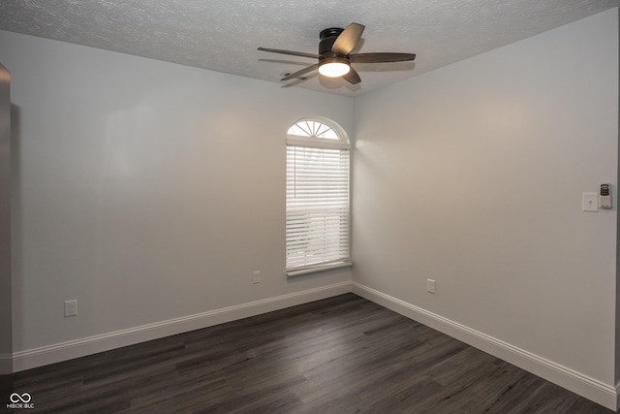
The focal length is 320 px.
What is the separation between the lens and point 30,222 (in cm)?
252

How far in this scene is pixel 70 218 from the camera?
8.72 feet

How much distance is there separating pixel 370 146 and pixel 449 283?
1.84m

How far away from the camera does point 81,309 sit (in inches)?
107

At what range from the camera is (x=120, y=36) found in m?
2.49

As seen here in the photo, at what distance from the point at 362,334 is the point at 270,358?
95 cm

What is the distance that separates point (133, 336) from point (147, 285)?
47 centimetres

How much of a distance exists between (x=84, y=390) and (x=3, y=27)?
2712 mm

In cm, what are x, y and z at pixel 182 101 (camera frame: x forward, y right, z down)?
(310, -124, -103)

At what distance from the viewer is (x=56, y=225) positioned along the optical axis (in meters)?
2.61

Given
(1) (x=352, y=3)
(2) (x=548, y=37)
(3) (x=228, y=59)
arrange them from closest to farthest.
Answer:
(1) (x=352, y=3)
(2) (x=548, y=37)
(3) (x=228, y=59)

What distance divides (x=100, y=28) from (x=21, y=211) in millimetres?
1529

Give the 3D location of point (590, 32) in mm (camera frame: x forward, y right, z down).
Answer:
(2174, 1910, -1188)

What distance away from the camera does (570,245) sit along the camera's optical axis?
90.7 inches

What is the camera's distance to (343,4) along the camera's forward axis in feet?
6.64

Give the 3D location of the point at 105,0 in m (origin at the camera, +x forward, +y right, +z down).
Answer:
(2.01, -1.29, -1.30)

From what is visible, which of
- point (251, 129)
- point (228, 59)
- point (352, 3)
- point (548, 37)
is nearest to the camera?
point (352, 3)

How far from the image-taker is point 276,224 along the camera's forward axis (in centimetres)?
371

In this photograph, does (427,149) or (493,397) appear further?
(427,149)

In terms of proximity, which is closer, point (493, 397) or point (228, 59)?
point (493, 397)

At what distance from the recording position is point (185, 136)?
3123 millimetres

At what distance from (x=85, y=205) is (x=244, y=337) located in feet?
6.04

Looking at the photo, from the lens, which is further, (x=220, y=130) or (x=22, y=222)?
(x=220, y=130)
